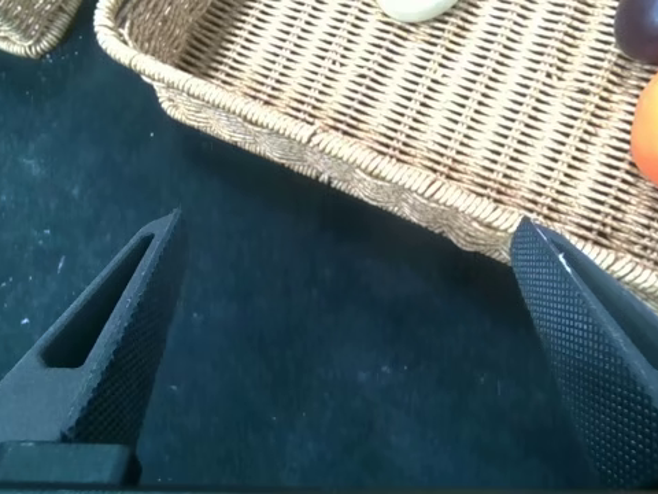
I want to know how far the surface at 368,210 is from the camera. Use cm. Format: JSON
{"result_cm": 25.2}
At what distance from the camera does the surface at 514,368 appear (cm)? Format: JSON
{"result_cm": 22.6}
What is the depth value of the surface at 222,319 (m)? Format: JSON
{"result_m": 0.252}
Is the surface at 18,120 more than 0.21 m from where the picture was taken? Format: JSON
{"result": true}
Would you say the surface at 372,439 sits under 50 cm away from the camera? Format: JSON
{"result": true}
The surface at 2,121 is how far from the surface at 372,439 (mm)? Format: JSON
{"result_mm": 316}
